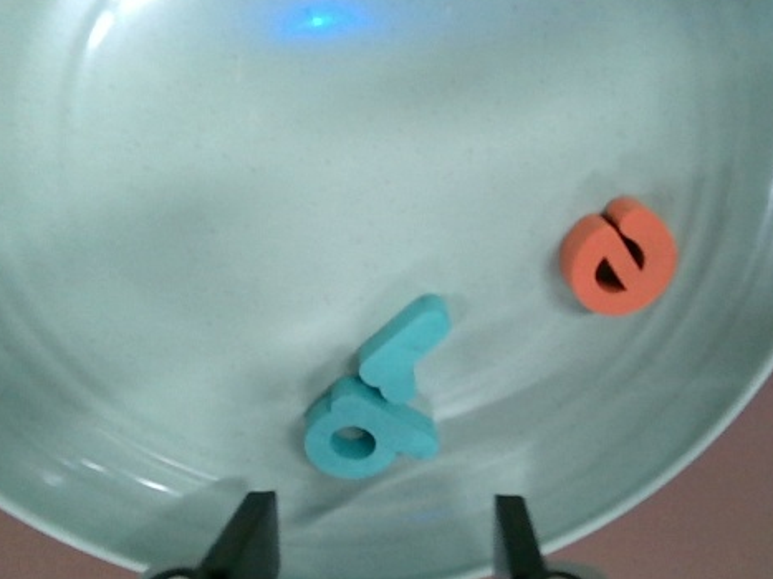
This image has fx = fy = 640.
how much distance between gripper fingers and the plate at x=207, y=131
Roughly is fine. Spell it out.
One hundred five millimetres.
how much distance between gripper fingers and the blue plus at x=391, y=351
Roughly is fine. Spell it out.
Forty-seven millimetres.
